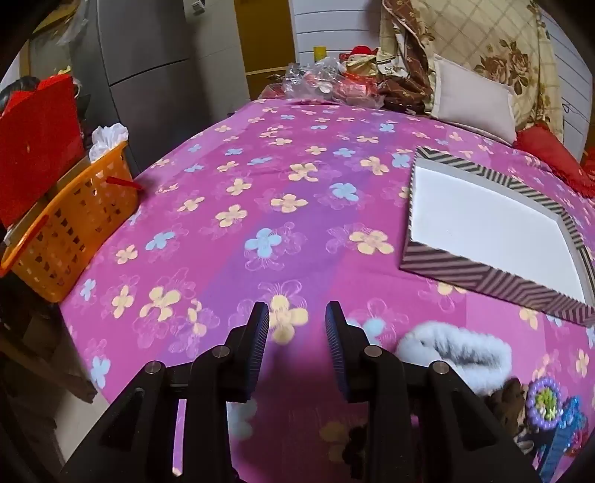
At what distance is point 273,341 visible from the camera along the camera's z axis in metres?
0.165

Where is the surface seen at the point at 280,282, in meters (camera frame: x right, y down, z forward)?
(-0.015, 0.029, 0.201)

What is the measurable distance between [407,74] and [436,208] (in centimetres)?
81.7

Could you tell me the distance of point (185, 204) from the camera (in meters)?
0.309

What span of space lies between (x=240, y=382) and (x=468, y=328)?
18.3 cm

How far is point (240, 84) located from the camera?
1.147 metres

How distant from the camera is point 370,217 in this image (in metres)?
0.248

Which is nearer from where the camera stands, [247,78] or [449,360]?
[449,360]

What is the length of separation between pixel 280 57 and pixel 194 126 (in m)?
0.632

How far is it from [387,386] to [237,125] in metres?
0.641

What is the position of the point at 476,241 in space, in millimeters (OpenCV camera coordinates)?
(205, -9, 204)

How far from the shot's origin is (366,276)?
19.6 cm

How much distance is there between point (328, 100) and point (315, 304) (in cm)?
82.7

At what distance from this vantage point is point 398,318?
0.165 meters

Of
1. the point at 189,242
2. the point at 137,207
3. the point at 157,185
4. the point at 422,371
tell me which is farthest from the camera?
the point at 157,185

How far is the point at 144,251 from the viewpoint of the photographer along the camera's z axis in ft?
0.816

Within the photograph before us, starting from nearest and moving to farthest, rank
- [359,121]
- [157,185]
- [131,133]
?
[157,185], [359,121], [131,133]

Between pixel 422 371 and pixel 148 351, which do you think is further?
pixel 148 351

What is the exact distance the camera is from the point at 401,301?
0.175m

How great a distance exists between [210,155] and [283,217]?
289 mm

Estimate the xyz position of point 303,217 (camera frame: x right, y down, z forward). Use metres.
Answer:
(0.006, -0.037, 0.259)

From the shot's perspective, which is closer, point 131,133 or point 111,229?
point 111,229

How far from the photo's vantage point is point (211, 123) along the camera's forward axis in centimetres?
142.5
